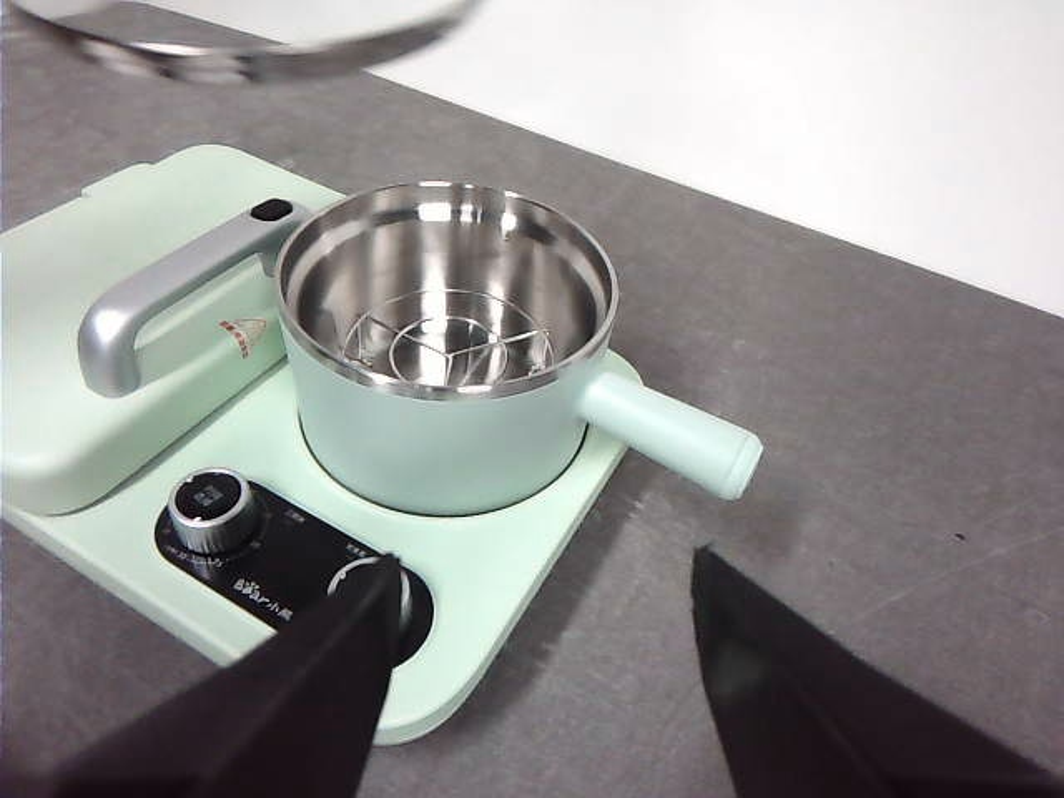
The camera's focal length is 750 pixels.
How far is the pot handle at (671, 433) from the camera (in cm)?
32.5
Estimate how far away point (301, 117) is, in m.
0.729
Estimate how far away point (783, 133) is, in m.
0.663
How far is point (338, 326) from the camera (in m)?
0.367
